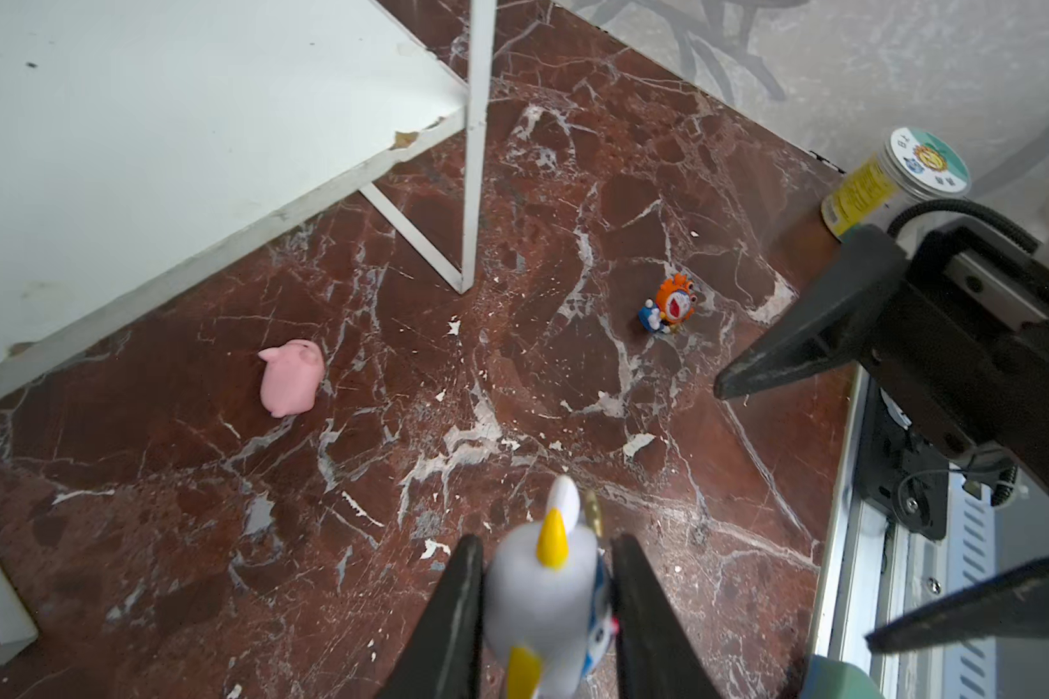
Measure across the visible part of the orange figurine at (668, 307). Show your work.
Actual size: about 5.2 cm
Edges: (648, 330), (691, 283)
Size in the image = sqrt((691 - 648)^2 + (330 - 283)^2) = 64 px
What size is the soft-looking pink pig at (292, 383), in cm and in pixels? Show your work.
Actual size: about 4.2 cm
Edges: (290, 341), (294, 413)
Size in the image = sqrt((294 - 290)^2 + (413 - 341)^2) = 72 px
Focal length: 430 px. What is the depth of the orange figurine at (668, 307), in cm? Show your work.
Distance = focal length * actual size / size in the image = 430 * 5.2 / 64 = 34.9 cm
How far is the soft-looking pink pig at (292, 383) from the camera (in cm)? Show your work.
Distance = focal length * actual size / size in the image = 430 * 4.2 / 72 = 25.1 cm
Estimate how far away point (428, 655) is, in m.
0.06
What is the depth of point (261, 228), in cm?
15.5
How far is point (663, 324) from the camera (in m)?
0.36
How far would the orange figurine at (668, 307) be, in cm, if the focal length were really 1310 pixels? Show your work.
Distance = focal length * actual size / size in the image = 1310 * 5.2 / 64 = 106.4 cm
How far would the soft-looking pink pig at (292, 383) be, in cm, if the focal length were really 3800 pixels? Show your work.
Distance = focal length * actual size / size in the image = 3800 * 4.2 / 72 = 221.7 cm
